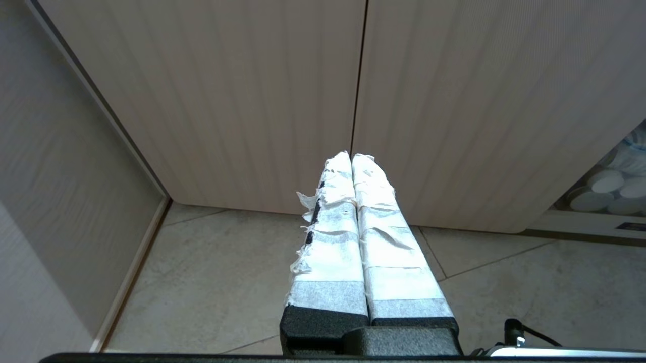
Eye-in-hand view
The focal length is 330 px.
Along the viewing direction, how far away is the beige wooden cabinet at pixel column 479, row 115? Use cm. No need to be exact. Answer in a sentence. The range from the camera to the beige wooden cabinet at pixel column 479, row 115 is 49 centimetres.
